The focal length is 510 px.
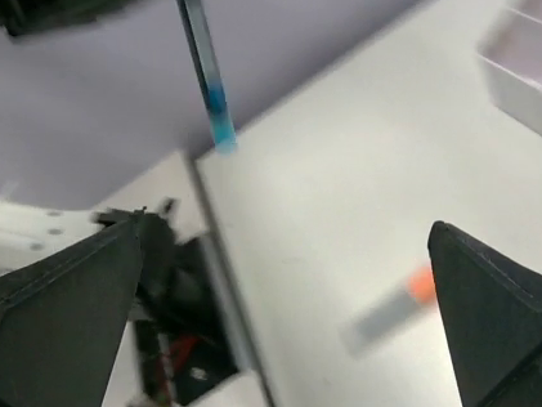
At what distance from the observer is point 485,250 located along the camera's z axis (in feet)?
0.377

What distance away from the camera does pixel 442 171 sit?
0.508 meters

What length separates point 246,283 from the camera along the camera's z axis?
0.557 meters

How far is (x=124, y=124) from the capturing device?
724 mm

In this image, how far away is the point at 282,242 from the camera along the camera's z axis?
1.853 ft

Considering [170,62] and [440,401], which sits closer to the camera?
[440,401]

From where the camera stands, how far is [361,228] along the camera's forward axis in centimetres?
51.9

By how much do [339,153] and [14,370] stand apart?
0.535 metres

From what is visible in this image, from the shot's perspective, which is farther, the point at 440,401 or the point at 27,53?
the point at 27,53

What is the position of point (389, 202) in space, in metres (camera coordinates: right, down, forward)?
(0.123, -0.001, 0.520)

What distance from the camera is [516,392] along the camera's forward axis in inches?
3.48

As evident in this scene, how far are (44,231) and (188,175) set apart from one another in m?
0.281

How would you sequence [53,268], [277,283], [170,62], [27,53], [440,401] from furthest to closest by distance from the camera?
[170,62], [27,53], [277,283], [440,401], [53,268]

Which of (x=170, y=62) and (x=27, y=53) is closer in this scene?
(x=27, y=53)

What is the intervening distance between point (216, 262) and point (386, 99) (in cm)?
28.6

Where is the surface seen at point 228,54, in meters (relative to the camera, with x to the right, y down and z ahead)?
(-0.060, -0.210, 0.705)

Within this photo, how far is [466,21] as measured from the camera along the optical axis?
628 mm

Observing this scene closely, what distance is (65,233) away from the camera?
0.466m

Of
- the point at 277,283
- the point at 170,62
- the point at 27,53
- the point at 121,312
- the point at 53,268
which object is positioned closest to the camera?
the point at 53,268

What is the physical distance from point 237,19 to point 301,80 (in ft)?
0.460

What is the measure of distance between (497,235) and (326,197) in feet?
0.645

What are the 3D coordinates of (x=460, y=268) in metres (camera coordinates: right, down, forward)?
(0.045, 0.016, 0.119)

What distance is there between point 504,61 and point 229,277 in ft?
1.220
